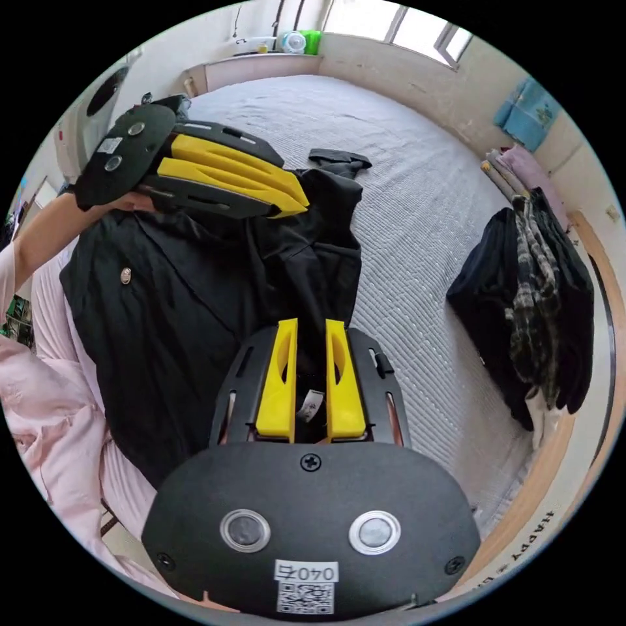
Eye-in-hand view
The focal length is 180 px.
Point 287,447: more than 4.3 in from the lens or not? nope
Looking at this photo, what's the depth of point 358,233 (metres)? Estimated at 0.276 m.
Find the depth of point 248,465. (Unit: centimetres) I'd estimate 4.3 cm.
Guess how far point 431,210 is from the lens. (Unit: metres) Somewhere near 0.329 m.
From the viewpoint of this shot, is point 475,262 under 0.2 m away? nope
